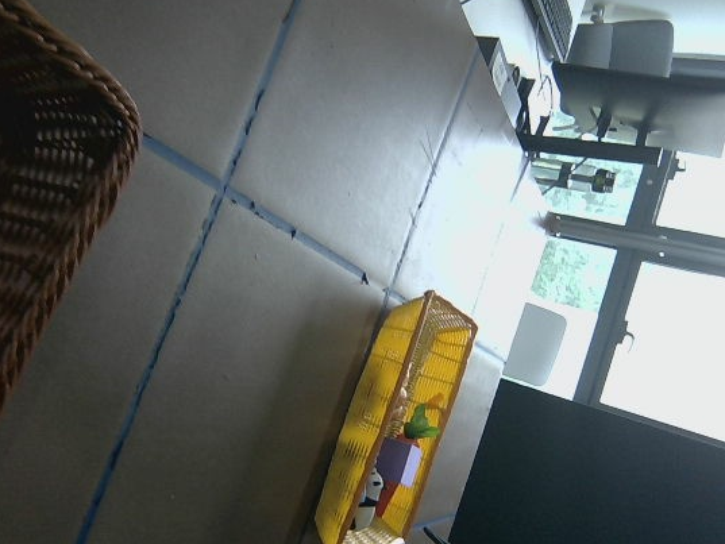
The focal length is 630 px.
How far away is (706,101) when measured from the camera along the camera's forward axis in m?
1.161

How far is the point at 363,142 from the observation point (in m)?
0.737

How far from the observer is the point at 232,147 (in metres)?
0.549

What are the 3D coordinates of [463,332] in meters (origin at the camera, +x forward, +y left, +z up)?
(1.091, -0.176, -0.106)

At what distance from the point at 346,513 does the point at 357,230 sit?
370mm

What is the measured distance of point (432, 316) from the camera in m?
0.989

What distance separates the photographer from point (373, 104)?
2.411 feet

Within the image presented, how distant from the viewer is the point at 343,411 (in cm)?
86.2

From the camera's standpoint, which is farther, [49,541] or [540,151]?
[540,151]

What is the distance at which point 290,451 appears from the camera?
760 millimetres

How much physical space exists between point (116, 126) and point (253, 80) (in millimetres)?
210

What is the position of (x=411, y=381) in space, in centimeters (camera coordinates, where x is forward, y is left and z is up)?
(104.5, -8.1, -18.3)

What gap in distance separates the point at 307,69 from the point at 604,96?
33.78 inches

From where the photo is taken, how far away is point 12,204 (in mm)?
361

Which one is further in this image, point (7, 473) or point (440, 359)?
point (440, 359)

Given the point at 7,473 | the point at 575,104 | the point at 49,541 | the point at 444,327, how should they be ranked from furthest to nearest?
the point at 575,104, the point at 444,327, the point at 49,541, the point at 7,473

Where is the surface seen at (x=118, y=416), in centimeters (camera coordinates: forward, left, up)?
(50.4, 19.8, -11.7)

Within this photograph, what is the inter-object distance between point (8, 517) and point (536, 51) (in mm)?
1422

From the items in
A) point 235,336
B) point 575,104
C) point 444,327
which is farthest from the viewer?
point 575,104

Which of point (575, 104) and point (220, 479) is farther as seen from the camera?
point (575, 104)

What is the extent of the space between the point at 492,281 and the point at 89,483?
0.983 m

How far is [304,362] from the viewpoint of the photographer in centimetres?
73.9

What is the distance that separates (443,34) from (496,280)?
2.084 feet
